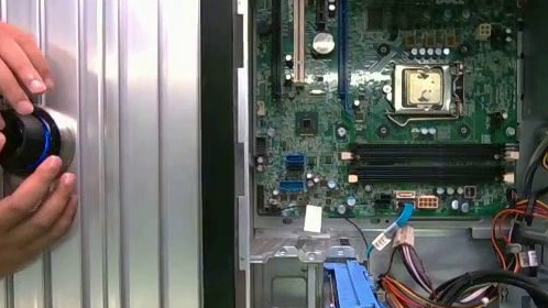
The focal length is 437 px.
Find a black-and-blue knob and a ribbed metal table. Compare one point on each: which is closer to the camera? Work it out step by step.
Black-and-blue knob: pixel (26, 140), depth ≈ 38.5 cm
Ribbed metal table: pixel (125, 211), depth ≈ 43.4 cm
Comparison: 38.5 < 43.4
Answer: black-and-blue knob
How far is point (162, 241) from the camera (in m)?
0.43
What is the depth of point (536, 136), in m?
0.42
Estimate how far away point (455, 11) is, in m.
0.40
